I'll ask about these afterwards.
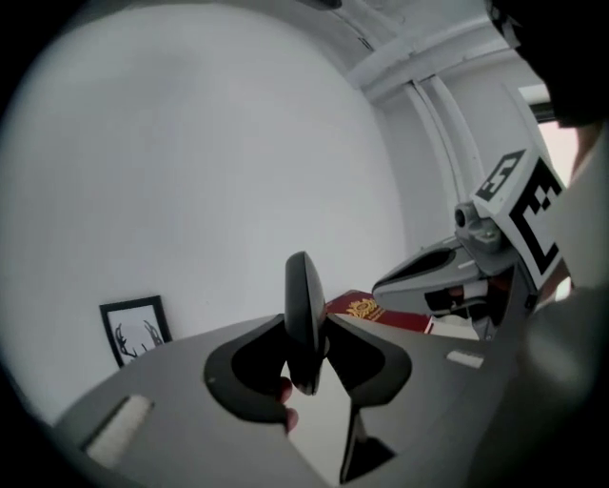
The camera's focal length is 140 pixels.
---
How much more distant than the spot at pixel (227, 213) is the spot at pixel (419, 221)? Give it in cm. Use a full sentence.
The depth gap between the spot at pixel (227, 213) and the farther spot at pixel (419, 221) is 65.0 centimetres.
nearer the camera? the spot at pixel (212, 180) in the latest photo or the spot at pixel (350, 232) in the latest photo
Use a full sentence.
Comparing how far the spot at pixel (212, 180) in the latest photo and the spot at pixel (350, 232) in the latest photo are from the camera, the nearer is the spot at pixel (212, 180) in the latest photo.
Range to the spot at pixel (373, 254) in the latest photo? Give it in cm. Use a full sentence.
The spot at pixel (373, 254) in the latest photo sits 58.6 centimetres from the camera.
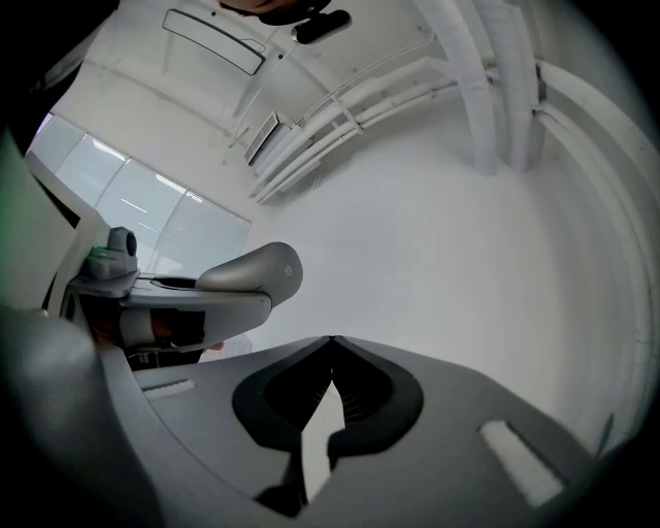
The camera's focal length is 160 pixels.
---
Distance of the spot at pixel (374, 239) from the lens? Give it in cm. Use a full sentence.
In this image, the depth of the spot at pixel (374, 239) is roughly 98.9 centimetres.
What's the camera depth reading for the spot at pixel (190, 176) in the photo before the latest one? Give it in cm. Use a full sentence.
The distance from the camera to the spot at pixel (190, 176) in the photo before the latest one is 24.8 centimetres.
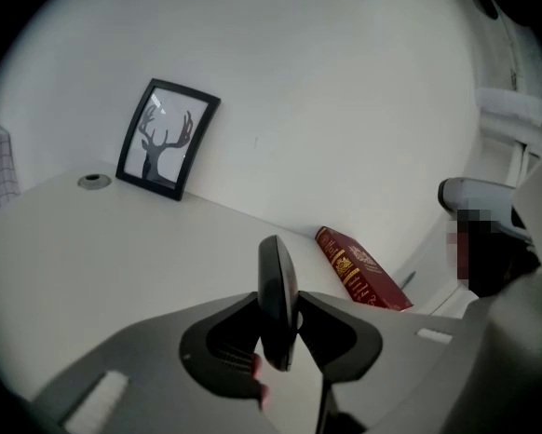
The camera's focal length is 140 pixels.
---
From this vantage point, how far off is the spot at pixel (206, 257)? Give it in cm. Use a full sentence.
The photo places the spot at pixel (206, 257) at a depth of 18.4 centimetres.
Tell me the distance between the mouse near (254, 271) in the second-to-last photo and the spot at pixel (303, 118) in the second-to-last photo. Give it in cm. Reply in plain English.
Straight-line distance, the mouse near (254, 271) in the second-to-last photo to the spot at pixel (303, 118) in the second-to-last photo: 213.8 centimetres.
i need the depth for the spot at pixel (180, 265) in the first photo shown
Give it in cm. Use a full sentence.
The spot at pixel (180, 265) in the first photo shown sits 23.5 centimetres from the camera.
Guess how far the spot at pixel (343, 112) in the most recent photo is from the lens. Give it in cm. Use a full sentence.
The z-distance from the camera to the spot at pixel (343, 112) in the most recent photo is 25.5 centimetres.
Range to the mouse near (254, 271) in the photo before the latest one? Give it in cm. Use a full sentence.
From the lens, the mouse near (254, 271) in the photo before the latest one is about 12.7 centimetres away.
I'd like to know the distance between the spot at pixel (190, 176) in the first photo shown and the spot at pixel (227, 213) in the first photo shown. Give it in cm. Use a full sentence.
Measured point to point, the spot at pixel (190, 176) in the first photo shown and the spot at pixel (227, 213) in the first photo shown are 12.0 centimetres apart.
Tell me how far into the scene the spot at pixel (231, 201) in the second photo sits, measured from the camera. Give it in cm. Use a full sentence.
Along the camera's viewing axis, the spot at pixel (231, 201) in the second photo is 216.0 centimetres out.
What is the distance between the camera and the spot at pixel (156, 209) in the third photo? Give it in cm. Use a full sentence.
Relative to the camera, the spot at pixel (156, 209) in the third photo sits at a depth of 20.7 centimetres.
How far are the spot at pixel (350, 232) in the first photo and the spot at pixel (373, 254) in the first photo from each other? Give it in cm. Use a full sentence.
The real-world distance between the spot at pixel (350, 232) in the first photo and the spot at pixel (373, 254) in the first photo is approximately 17.7 centimetres.
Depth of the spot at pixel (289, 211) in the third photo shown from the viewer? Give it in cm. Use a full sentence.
Relative to the camera, the spot at pixel (289, 211) in the third photo shown sits at a depth of 35.4 centimetres.
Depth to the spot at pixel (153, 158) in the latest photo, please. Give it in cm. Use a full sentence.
The photo places the spot at pixel (153, 158) in the latest photo at a depth of 21.7 centimetres.
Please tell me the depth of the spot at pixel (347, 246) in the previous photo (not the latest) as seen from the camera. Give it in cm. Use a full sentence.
The depth of the spot at pixel (347, 246) in the previous photo (not the latest) is 114.1 centimetres.
